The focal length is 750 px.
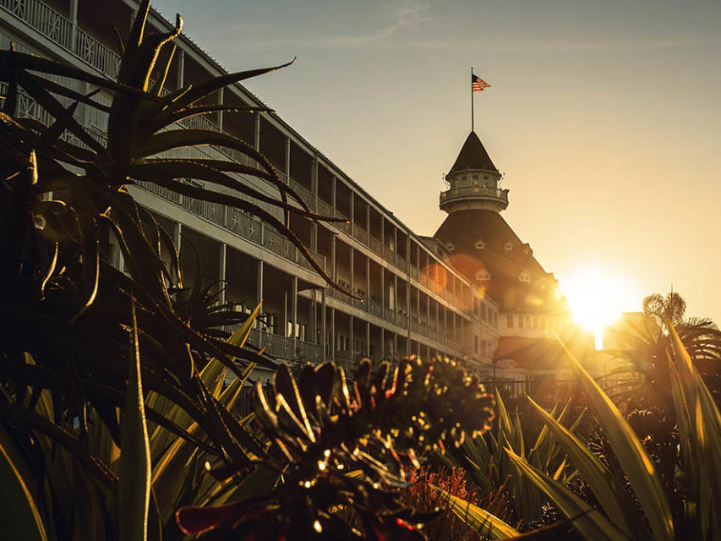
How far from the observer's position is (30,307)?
185 cm

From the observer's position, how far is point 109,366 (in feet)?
5.81

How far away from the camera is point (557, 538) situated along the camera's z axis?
10.3 ft

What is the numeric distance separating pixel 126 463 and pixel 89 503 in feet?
3.23

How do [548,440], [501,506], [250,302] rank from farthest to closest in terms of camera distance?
[250,302] > [548,440] > [501,506]

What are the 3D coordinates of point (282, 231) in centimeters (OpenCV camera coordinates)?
(-20, -10, 190)

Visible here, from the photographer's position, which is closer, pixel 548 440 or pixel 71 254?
pixel 71 254

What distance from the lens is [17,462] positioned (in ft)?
6.33

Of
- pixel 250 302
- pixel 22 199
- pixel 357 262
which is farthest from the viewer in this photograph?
pixel 357 262

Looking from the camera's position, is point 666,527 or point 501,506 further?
point 501,506

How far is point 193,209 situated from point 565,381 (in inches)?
519

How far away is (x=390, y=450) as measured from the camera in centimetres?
76

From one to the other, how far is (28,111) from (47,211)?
14771 millimetres

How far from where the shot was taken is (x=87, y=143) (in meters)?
2.14

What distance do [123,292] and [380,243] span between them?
136ft

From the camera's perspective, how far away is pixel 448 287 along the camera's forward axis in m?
62.6

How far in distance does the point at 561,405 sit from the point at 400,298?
3153 centimetres

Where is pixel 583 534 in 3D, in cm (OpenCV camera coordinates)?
(75, 89, 251)

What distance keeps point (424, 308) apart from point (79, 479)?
58185mm

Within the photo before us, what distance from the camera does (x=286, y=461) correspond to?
0.84 m

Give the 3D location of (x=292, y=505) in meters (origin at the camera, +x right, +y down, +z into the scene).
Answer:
(-0.07, 0.24, 0.77)

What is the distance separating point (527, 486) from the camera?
6.52m

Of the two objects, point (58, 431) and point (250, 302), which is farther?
point (250, 302)
